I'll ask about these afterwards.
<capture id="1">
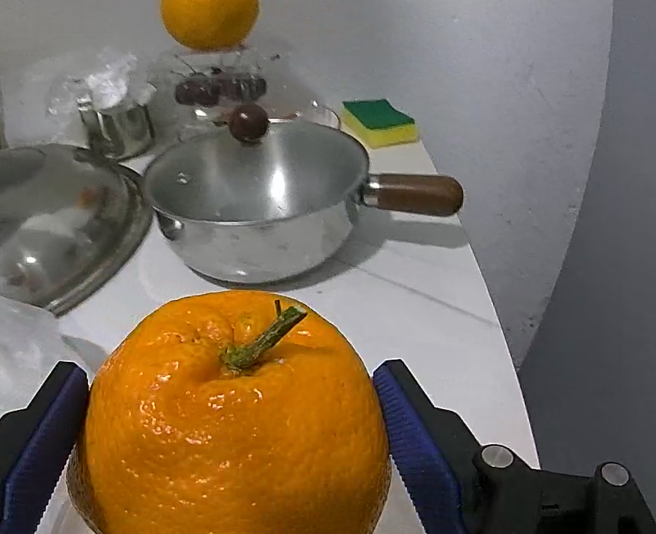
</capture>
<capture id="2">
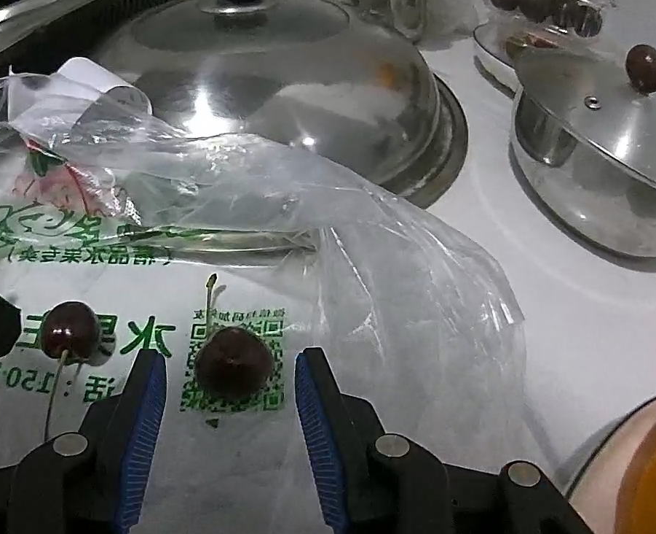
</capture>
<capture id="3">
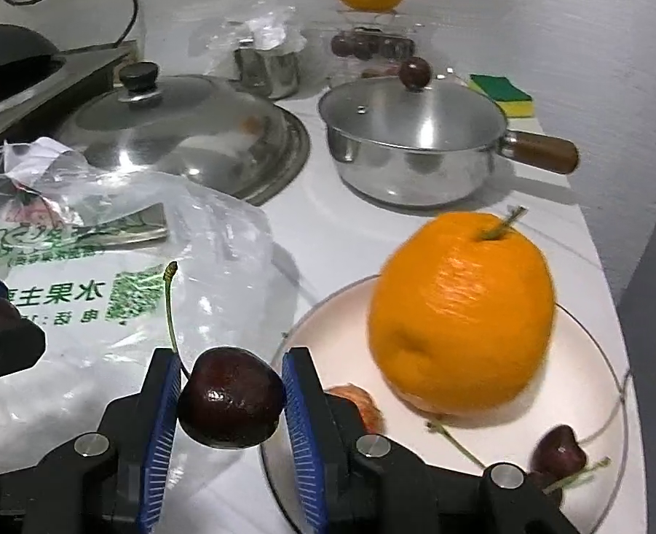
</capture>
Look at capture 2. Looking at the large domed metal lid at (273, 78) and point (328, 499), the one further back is the large domed metal lid at (273, 78).
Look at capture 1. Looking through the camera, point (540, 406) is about 0.49 metres away.
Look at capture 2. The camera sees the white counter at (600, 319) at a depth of 0.21 metres.
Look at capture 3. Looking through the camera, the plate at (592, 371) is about 0.21 metres away.
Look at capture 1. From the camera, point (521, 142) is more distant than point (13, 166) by 0.26 metres.
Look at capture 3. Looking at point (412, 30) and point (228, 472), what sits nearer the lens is point (228, 472).
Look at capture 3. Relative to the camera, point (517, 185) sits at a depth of 0.40 metres.
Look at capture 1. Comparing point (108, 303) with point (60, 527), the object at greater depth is point (108, 303).
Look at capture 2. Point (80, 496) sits 0.06 metres from the camera.
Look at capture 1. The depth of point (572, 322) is 0.44 metres.
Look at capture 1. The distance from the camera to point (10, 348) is 0.18 metres.
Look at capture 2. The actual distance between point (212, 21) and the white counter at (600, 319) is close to 0.29 metres.
